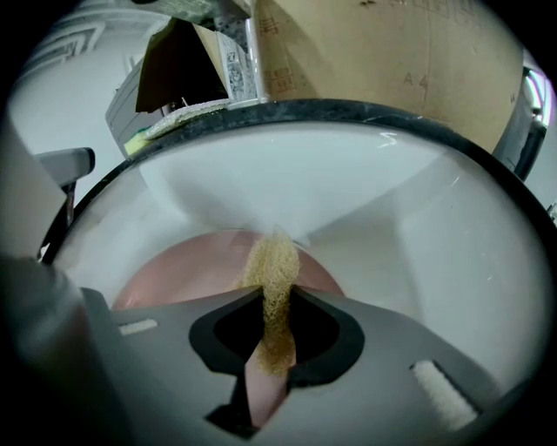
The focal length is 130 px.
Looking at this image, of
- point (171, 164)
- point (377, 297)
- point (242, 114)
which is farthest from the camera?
point (171, 164)

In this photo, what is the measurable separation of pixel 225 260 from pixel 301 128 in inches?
6.66

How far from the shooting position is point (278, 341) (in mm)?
85

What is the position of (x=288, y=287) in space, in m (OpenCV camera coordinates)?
(0.007, 0.052, 0.095)

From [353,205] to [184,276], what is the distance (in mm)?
216

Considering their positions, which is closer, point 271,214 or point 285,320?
point 285,320

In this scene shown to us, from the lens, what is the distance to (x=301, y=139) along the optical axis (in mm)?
91

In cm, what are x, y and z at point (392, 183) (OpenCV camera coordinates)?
(9.6, -3.2, 9.0)

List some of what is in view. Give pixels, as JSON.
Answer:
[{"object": "sponge", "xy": [271, 270]}]

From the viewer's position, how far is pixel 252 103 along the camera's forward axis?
0.106m

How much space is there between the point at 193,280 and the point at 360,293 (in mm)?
200

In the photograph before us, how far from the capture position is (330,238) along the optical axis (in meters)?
0.142

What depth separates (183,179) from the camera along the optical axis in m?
0.145

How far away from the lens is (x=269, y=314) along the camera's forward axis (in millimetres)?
89

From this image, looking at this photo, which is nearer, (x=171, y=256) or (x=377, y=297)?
(x=377, y=297)

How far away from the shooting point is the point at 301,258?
0.453 ft

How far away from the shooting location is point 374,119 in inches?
2.42

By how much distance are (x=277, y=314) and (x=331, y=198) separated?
0.358 feet
